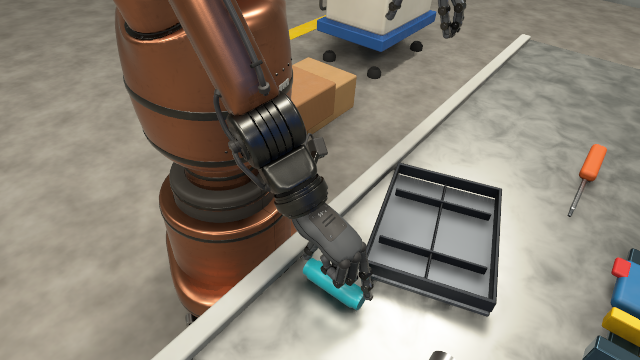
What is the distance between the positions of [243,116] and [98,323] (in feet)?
4.348

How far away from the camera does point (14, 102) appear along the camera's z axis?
2464 mm

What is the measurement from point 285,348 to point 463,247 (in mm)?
306

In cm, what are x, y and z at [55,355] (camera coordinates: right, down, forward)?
(-85.4, 56.7, 133.0)

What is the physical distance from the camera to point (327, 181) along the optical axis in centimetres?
204.4

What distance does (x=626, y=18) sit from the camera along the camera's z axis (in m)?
4.175

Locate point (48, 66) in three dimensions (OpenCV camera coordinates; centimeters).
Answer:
(-186.6, -78.0, 283.0)

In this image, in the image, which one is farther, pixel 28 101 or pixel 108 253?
pixel 28 101

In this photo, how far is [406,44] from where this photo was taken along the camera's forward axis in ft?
11.177

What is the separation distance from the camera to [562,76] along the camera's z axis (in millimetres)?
1115

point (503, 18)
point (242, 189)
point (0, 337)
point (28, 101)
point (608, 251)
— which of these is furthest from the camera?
point (503, 18)

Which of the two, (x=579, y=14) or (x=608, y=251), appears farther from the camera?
(x=579, y=14)

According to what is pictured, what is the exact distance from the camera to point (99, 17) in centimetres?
355.3

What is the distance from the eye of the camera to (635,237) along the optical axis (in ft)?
2.195

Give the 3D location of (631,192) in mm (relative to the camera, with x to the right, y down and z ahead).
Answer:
(571, 23, 755)

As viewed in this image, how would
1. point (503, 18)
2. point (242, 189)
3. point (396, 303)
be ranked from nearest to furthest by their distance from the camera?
point (396, 303) < point (242, 189) < point (503, 18)

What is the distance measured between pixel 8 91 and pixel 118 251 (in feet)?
5.459

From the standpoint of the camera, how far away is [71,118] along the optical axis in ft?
7.751

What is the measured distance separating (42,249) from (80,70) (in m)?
1.632

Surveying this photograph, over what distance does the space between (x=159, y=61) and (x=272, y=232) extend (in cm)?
58.2

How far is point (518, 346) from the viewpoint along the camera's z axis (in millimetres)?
516

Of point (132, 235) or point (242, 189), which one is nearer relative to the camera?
point (242, 189)

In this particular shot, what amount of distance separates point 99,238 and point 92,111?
1060 millimetres
